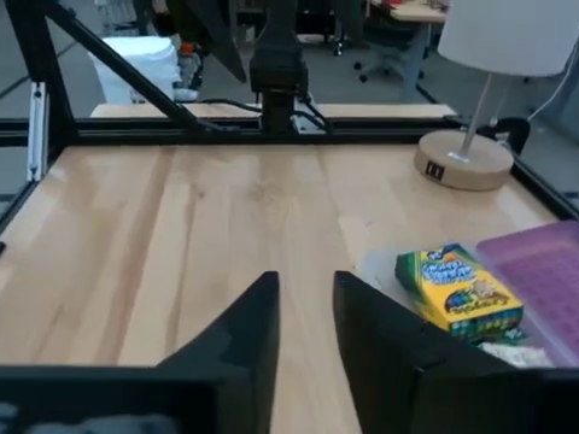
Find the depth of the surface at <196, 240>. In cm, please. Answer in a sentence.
The range from the camera to the surface at <196, 240> is 46.0 centimetres.
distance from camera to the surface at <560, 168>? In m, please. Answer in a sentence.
Seen from the camera, the surface at <560, 168> lies at a depth of 2.423 metres.
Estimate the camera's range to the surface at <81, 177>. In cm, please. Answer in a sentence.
In camera coordinates, the surface at <81, 177> has a depth of 55.5 centimetres.
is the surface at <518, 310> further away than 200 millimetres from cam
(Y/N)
Y
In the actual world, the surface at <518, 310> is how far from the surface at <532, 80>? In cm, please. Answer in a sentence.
The estimated distance from the surface at <532, 80> to the surface at <518, 310> is 403.8 centimetres.
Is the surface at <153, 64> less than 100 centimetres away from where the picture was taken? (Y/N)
N
